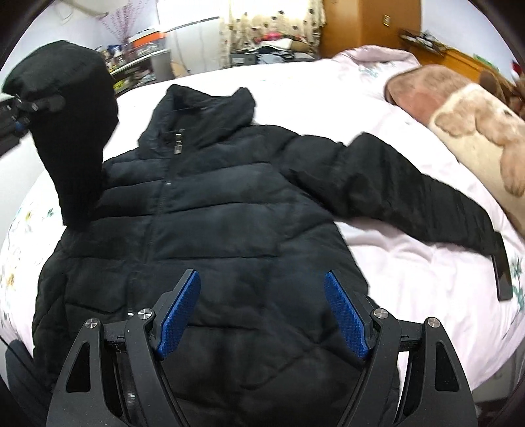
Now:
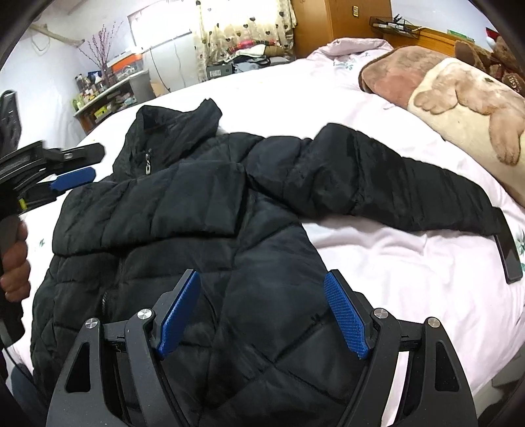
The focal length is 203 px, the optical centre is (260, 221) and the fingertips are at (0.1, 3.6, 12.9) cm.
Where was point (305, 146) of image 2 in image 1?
[340, 150]
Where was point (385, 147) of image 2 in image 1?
[409, 162]
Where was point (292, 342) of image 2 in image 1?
[327, 331]
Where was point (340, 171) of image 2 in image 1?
[373, 180]
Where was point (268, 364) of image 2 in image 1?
[312, 345]
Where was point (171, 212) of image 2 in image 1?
[207, 195]
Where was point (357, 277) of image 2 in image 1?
[377, 275]
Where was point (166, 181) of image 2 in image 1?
[203, 164]
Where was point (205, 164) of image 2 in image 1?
[246, 153]
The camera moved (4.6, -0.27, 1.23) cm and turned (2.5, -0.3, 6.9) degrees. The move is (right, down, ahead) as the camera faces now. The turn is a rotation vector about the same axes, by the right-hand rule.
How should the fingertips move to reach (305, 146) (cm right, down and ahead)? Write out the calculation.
Same point in image 1: (340, 150)
Lens distortion: too large to triangulate
Estimated depth ~ 27.1 cm
Right of the camera ~ 6.5 cm
Down from the camera ~ -10.7 cm
From the fingertips = (right, down, depth) - fingertips = (6.5, -10.7, 27.1) - (0.1, 3.6, 12.9) = (6.4, -14.3, 14.2) cm
Between the fingers? no
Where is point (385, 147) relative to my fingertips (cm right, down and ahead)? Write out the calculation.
Same point in image 1: (409, 162)
Lens distortion: too large to triangulate
Estimated depth ~ 24.2 cm
Right of the camera ~ 18.4 cm
Down from the camera ~ -10.9 cm
From the fingertips = (right, down, depth) - fingertips = (18.4, -10.9, 24.2) - (0.1, 3.6, 12.9) = (18.3, -14.5, 11.3) cm
Between the fingers? no
